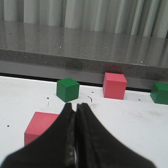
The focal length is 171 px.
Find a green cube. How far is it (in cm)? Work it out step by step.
Position in the image: (68, 89)
Edge pixels: (56, 89), (78, 90)
Apparent size = √((78 − 56)² + (90 − 89)²) = 22 px
Actual size ≈ 6.6 cm
Distance = focal length × actual size / apparent size = 171 × 6.6 / 22 = 51.3 cm
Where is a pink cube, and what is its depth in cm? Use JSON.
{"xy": [38, 127], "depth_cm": 29.4}
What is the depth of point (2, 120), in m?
0.39
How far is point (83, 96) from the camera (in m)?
0.52
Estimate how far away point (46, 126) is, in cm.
29.6
